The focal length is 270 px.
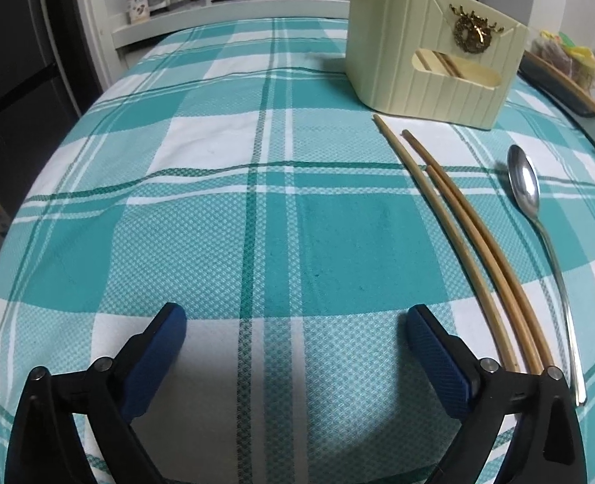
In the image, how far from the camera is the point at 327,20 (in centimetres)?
43.6

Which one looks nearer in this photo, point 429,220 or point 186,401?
point 186,401

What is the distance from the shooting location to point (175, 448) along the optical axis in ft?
0.25

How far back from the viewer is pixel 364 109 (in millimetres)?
211

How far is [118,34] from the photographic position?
0.39 metres

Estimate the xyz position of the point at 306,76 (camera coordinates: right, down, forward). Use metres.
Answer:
(0.009, -0.174, 0.247)

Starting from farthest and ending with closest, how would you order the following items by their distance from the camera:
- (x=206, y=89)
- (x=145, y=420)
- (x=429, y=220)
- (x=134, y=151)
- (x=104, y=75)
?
1. (x=104, y=75)
2. (x=206, y=89)
3. (x=134, y=151)
4. (x=429, y=220)
5. (x=145, y=420)

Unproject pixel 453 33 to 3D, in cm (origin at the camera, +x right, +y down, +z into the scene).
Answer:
(12.0, -15.7, 13.4)

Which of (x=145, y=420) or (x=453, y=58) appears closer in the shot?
(x=145, y=420)

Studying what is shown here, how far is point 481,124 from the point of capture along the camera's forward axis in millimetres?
204

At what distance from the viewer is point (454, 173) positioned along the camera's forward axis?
167 millimetres

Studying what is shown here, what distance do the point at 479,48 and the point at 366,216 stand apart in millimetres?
179

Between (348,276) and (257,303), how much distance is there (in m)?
0.04

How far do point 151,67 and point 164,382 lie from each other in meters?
0.42

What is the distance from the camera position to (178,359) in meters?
0.10

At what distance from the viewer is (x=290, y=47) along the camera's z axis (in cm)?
31.8

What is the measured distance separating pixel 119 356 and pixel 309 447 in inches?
2.97

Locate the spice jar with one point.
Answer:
(136, 3)
